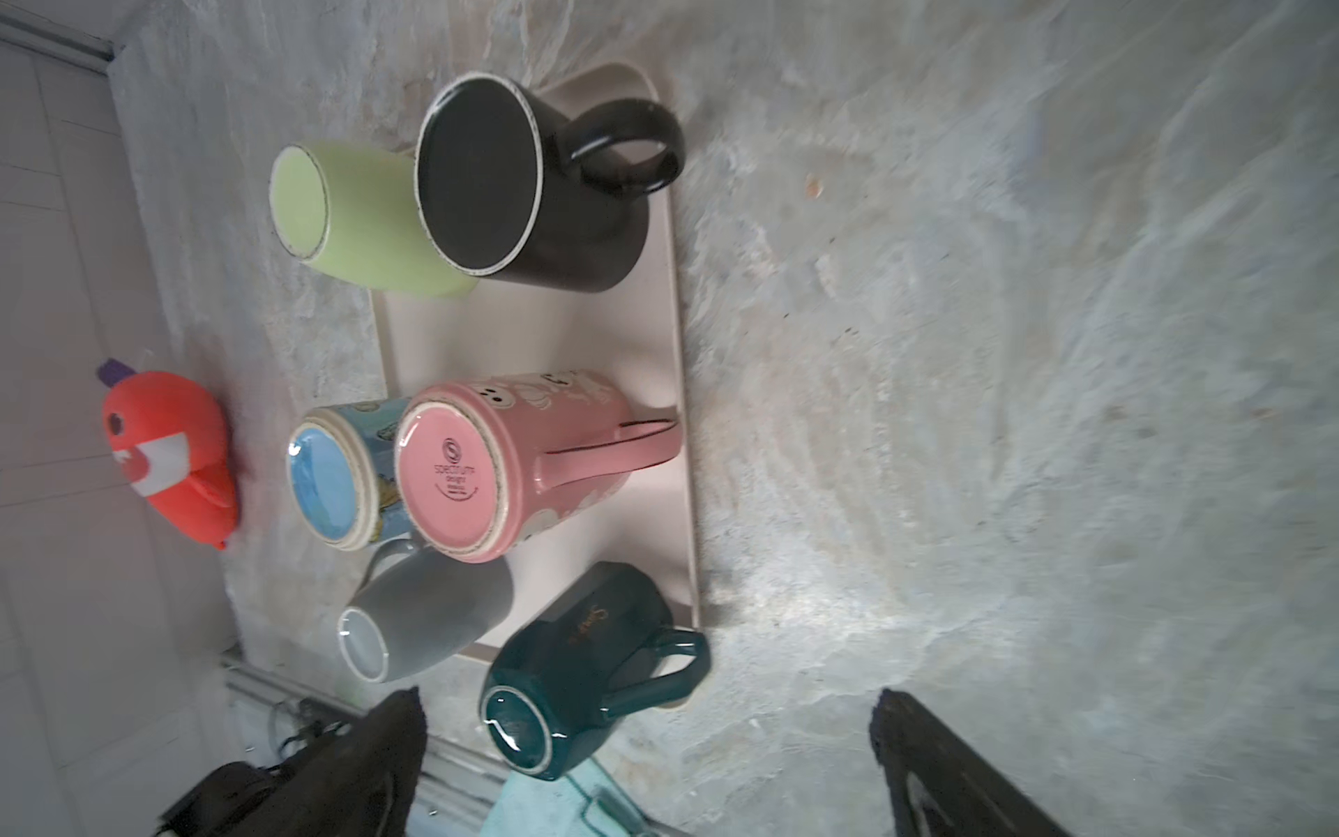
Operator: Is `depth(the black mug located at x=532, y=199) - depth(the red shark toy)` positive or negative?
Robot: negative
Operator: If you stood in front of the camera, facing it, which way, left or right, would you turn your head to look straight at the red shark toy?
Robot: right
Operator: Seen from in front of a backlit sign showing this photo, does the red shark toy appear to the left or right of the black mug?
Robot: left
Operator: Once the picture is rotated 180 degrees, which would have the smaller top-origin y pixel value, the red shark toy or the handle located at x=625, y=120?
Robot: the red shark toy
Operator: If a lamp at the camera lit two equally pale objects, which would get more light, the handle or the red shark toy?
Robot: the handle
